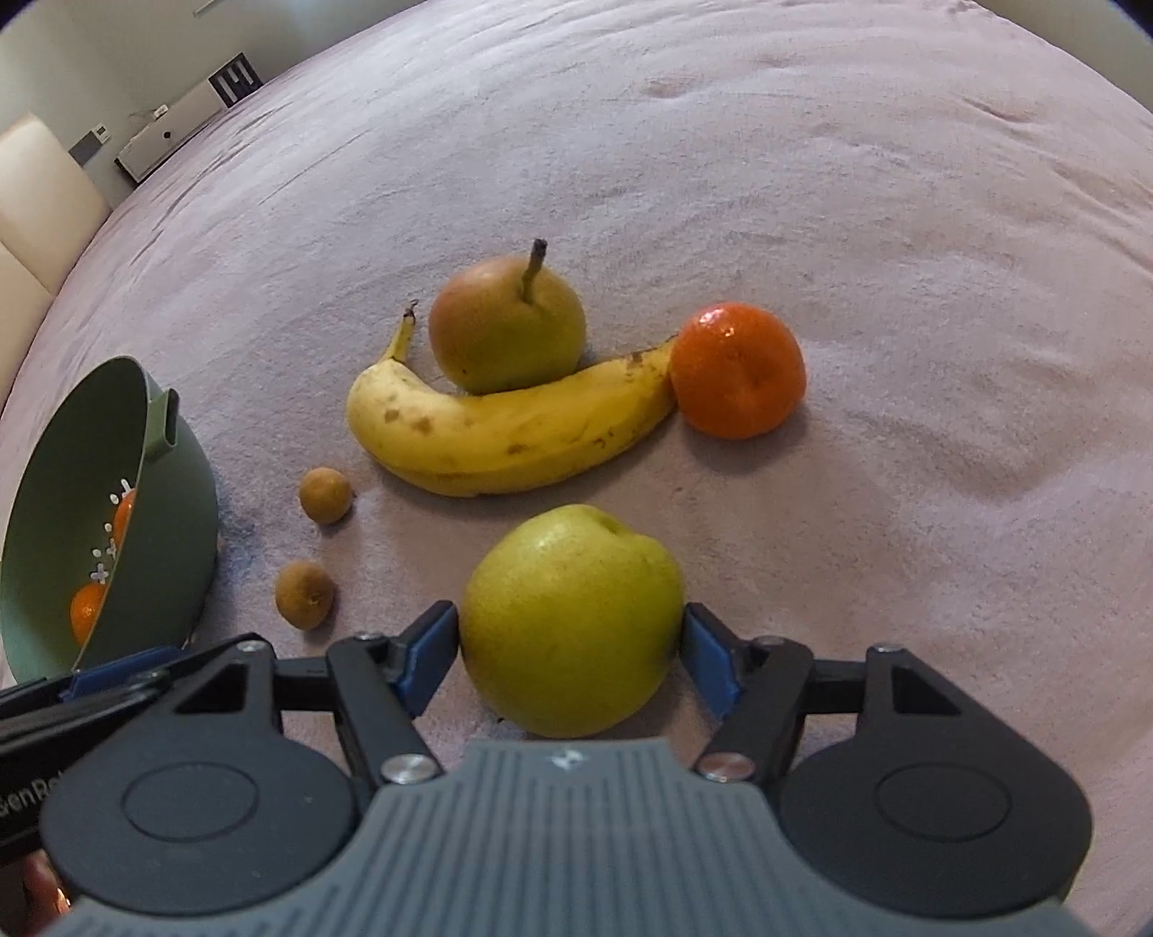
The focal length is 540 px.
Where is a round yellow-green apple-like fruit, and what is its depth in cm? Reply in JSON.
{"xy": [573, 624], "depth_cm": 11.3}
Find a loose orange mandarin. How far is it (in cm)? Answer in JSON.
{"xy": [739, 372], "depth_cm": 16.2}
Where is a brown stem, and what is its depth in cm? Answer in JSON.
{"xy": [533, 268], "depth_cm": 16.7}
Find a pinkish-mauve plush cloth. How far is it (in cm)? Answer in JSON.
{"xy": [901, 217], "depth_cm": 20.8}
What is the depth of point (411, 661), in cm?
9.7
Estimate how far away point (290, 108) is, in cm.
66.6
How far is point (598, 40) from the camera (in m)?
0.412
